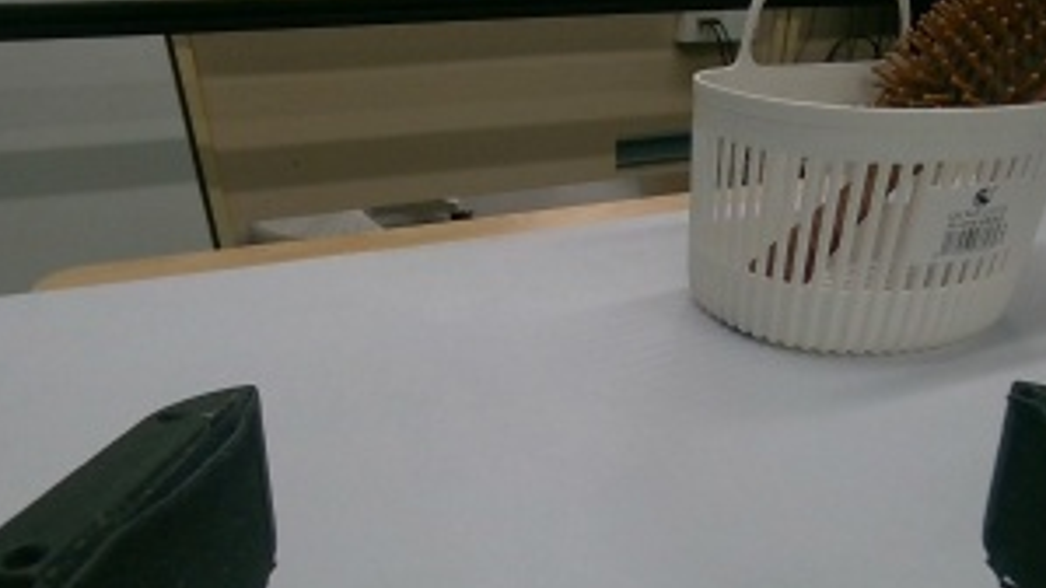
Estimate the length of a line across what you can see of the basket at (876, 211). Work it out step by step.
True size ≈ 15.4 cm
Edge pixels: (695, 100), (1022, 267)
Size in pixels = √((1022 − 695)² + (267 − 100)²) = 367 px
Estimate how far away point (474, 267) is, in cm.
40.9
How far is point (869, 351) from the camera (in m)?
0.315
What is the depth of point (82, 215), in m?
1.267
